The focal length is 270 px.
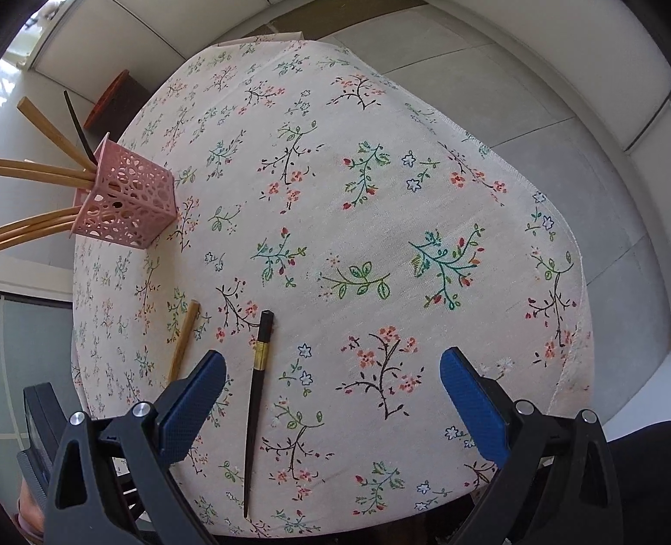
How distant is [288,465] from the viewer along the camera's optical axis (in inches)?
6.18

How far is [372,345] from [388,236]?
0.067 m

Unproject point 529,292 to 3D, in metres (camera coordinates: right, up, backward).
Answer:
(0.116, -0.011, -0.129)

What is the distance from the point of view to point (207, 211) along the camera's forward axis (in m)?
0.217

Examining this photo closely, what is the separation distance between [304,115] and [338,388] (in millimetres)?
216

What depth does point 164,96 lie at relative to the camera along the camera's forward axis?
0.298m

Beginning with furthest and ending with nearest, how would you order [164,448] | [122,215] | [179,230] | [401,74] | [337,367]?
[401,74] → [179,230] → [122,215] → [337,367] → [164,448]

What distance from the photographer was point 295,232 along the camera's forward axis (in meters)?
0.184

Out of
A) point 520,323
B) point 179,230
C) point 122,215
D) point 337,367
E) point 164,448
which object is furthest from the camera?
point 179,230

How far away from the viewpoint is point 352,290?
16.5 centimetres

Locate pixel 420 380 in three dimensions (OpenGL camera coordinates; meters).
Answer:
(0.050, -0.063, -0.142)

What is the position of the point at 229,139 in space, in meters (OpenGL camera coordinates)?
(-0.105, 0.133, -0.227)

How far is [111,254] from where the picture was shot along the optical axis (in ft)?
0.918

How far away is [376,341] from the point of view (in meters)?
0.155

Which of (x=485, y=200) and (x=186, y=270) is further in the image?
(x=186, y=270)

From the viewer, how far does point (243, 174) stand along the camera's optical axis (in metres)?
0.211

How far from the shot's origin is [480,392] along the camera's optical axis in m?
0.075

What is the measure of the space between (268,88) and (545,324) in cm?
31.5

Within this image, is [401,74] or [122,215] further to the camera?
[401,74]

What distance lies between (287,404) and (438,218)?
157mm

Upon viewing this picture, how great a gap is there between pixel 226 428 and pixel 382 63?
74.1 centimetres

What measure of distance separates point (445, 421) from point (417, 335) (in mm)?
58

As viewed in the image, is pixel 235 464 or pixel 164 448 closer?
pixel 164 448
